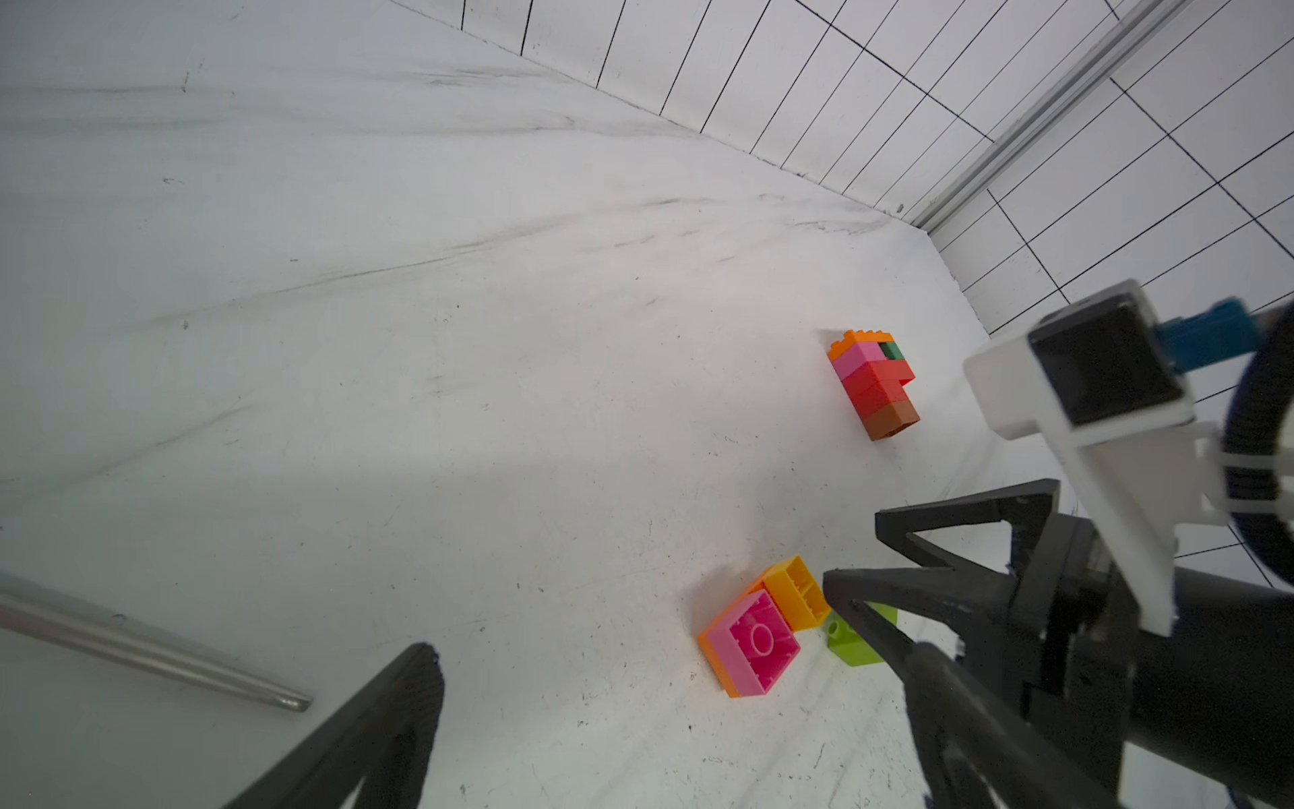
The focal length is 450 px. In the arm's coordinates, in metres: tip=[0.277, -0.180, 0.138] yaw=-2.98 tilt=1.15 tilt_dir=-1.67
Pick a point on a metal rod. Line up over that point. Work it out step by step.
Metal rod: at (280, 695)
Where the gripper would land: (518, 703)
Error right in the picture ≈ -0.078 m
Error up in the picture ≈ 0.000 m
Picture right, in the arm's axes = (cos(yaw), sin(yaw)) = (cos(-2.98), sin(-2.98)) = (-0.987, -0.161)
Picture up, in the arm's axes = (-sin(yaw), cos(yaw)) = (0.161, -0.987)
Move = error right × picture right + error up × picture up = -0.078 × (-0.987, -0.161) + 0.000 × (0.161, -0.987) = (0.077, 0.013) m
Target = tip + move = (0.277, -0.180) + (0.077, 0.013) = (0.354, -0.167) m
Length of the move = √(0.077² + 0.013²) = 0.078 m
Lined up to begin with (within 0.02 m)? 0.078 ≥ 0.02, so no
